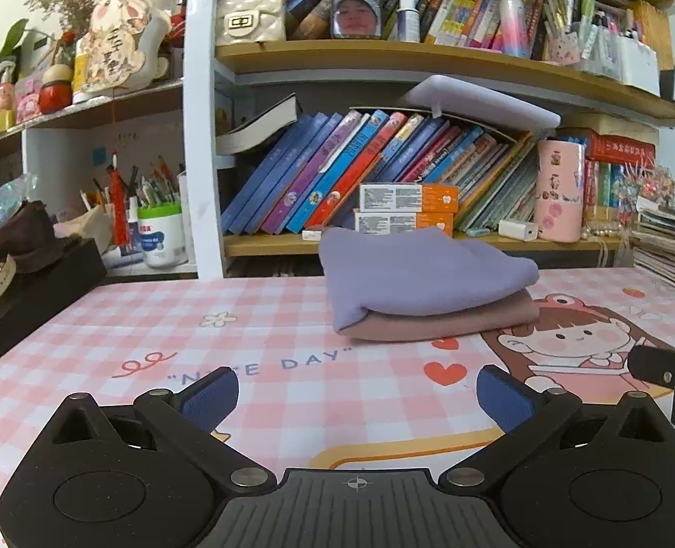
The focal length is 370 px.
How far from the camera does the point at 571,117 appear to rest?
1.915ft

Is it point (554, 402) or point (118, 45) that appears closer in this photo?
point (554, 402)

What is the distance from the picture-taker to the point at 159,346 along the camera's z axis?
313 millimetres

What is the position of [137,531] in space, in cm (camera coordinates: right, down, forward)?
(-3.3, 4.1, 4.2)

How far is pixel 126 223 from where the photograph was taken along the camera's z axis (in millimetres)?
504

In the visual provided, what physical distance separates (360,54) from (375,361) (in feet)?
1.36

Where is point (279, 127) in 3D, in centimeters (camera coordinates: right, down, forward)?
(-8.3, -20.5, 48.4)

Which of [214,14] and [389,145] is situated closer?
[214,14]

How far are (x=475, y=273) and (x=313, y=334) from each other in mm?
158

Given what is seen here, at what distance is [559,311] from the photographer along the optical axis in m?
0.35

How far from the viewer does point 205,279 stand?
0.49m

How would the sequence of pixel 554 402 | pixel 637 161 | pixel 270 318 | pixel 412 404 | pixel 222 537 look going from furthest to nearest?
pixel 637 161, pixel 270 318, pixel 412 404, pixel 554 402, pixel 222 537

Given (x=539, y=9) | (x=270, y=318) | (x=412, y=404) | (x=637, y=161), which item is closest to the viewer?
(x=412, y=404)

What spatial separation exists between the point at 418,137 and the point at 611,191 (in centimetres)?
40.4

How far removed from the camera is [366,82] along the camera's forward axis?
0.56m

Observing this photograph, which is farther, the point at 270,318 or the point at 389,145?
the point at 389,145

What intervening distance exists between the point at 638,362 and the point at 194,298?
1.439 feet

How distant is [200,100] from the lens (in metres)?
0.42

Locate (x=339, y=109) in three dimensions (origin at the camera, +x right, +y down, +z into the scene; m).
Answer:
(0.000, -0.281, 0.587)

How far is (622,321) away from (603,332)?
0.05m

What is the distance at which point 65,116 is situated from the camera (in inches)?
19.46

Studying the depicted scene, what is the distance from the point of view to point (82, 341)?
1.027ft
